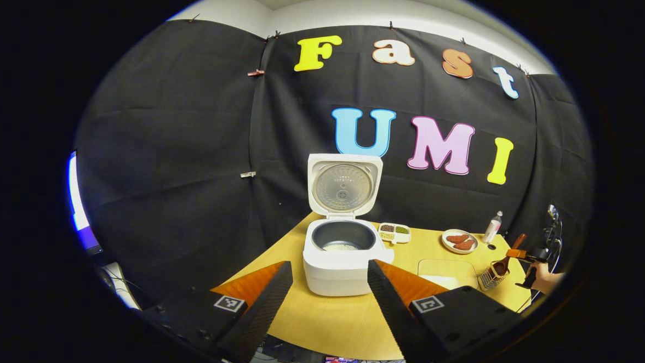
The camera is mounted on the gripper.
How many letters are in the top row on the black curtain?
There are four letters in the top row.
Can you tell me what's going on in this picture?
A wide-angle view past two gripper jaws shows an open white rice cooker on a table with some dishes and other items, in front of a black curtain decorated with colourful letters.
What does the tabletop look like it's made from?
It appears to be made of light-coloured wood.
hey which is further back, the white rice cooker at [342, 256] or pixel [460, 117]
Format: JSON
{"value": "pixel [460, 117]"}
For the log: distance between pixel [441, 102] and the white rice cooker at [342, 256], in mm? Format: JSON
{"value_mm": 907}
